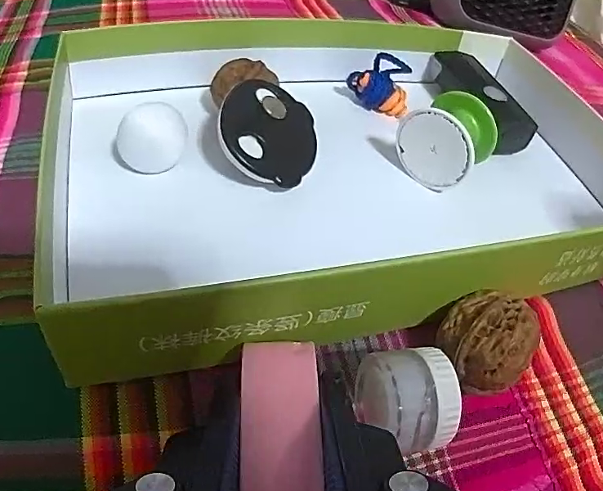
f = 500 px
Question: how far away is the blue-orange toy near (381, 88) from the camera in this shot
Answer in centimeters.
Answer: Around 22.2 cm.

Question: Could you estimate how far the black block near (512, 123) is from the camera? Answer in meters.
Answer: Around 0.215 m.

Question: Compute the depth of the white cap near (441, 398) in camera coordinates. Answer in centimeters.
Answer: Around 11.1 cm.

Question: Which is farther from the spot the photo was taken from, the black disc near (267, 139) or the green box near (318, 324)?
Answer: The black disc.

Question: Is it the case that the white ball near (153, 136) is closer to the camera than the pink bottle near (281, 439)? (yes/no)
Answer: No.

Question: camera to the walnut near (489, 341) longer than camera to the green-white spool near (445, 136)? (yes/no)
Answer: No.

